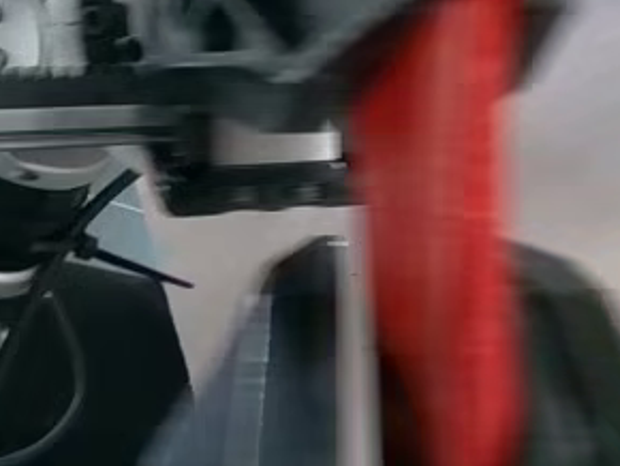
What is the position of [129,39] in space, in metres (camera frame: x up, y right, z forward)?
(0.036, -0.033, 0.155)

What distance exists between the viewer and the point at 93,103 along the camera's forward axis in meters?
0.120

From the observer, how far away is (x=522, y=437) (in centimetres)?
6.5

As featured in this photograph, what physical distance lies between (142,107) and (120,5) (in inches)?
1.66

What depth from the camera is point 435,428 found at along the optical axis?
0.068 m

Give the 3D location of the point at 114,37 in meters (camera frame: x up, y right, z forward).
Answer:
(0.037, -0.036, 0.157)

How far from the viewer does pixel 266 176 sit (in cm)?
13.1

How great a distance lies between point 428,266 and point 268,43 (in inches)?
1.19

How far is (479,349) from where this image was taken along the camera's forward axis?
0.208ft

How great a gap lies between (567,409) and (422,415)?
0.011 m

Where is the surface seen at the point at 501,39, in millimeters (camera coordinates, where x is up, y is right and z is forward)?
(14, 14, 59)

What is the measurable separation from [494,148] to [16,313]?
10.87 inches

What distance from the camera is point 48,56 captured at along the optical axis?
222 millimetres

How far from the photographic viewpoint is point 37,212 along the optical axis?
0.905ft

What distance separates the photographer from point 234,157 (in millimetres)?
129

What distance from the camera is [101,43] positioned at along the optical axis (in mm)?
157
